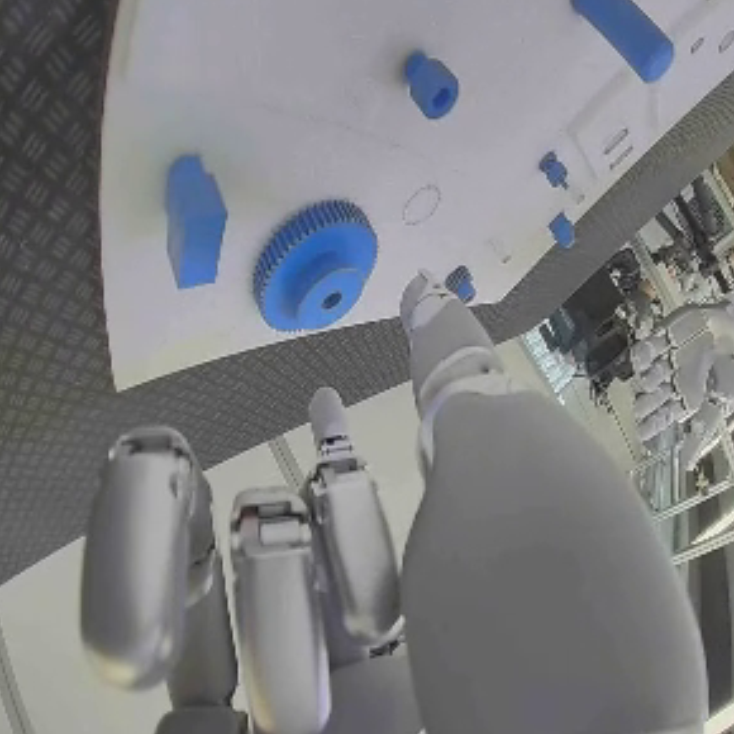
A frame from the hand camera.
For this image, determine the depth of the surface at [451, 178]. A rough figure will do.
It's 177 millimetres away.

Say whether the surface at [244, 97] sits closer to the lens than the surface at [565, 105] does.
Yes

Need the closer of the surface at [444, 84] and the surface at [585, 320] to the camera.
The surface at [444, 84] is closer.

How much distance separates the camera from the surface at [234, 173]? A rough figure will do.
The surface at [234, 173] sits about 108 millimetres away.

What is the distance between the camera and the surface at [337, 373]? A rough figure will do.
Close to 311 millimetres.

